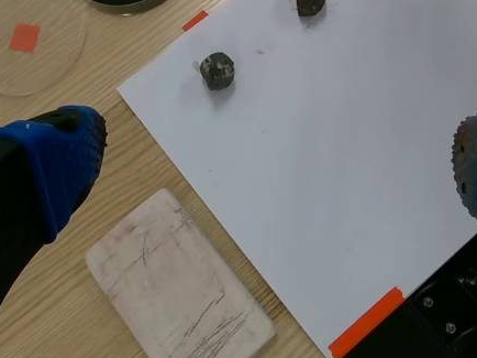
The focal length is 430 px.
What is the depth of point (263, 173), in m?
0.261
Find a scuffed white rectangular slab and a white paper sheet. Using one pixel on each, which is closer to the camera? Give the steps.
Scuffed white rectangular slab: at (176, 285), depth ≈ 23.6 cm
White paper sheet: at (368, 127), depth ≈ 26.3 cm
Depths: 23.6 < 26.3
Closer: scuffed white rectangular slab
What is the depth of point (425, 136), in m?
0.258
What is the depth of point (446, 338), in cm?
22.6
